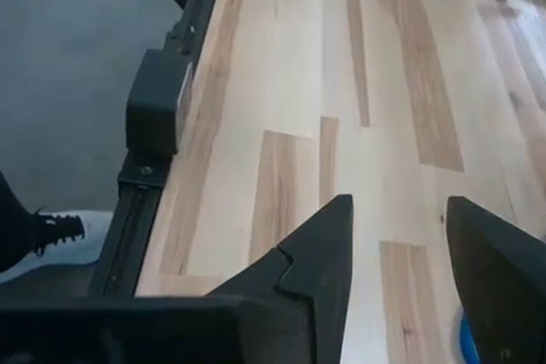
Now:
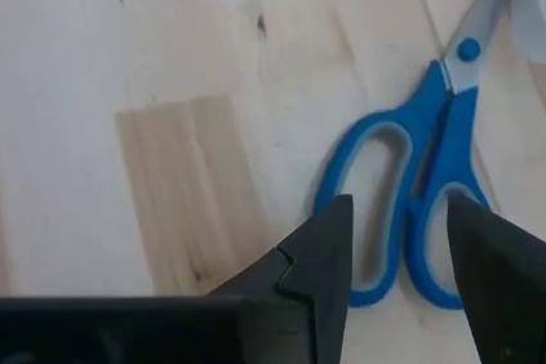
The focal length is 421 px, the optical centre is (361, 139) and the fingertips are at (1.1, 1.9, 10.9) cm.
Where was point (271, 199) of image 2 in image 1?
[436, 294]
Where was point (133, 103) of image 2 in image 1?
[387, 238]
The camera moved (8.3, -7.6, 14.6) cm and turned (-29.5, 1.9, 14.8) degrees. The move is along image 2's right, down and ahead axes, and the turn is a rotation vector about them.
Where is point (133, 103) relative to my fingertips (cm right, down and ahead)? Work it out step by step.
Same point in image 1: (387, 238)
Lens distortion: small
With the camera's turn undone = (387, 238) rotated by (29.5, -1.9, -14.8) degrees = (369, 10)
Shift in x = 369 - 133 = 236 px
Pixels from centre = 369 - 361 = 8 px
Depth = (focal length × move right - pixels from centre × move ahead) / shift = (421 × 8.3 - 8 × 14.6) / 236 = (3494.3 - 116.8) / 236 = 3377.5 / 236 = 14.3 cm
Right of the camera = (x - centre x) × depth / focal length = (133 - 361) × 14.3 / 421 = -7.7 cm
Down from the camera = (y - centre y) × depth / focal length = (103 - 139) × 14.3 / 421 = -1.2 cm
Offset = (right, down, depth) - fingertips = (-7.7, -1.2, 14.3) - (1.1, 1.9, 10.9) = (-8.8, -3.1, 3.4) cm
Is that point where the fingertips would close? no
